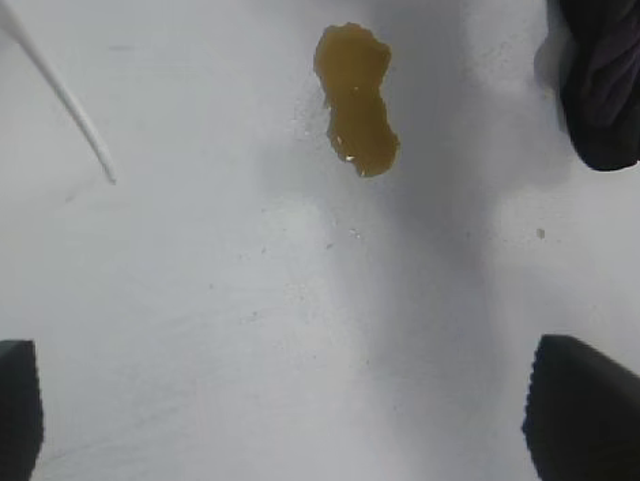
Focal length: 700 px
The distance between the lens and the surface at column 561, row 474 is 4.5 inches.
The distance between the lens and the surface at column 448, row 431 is 13.4 inches.
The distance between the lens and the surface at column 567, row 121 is 14.6 inches.
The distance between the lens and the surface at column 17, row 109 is 8.9 inches.
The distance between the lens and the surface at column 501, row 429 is 14.2 inches.
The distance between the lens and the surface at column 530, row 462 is 14.7 inches.
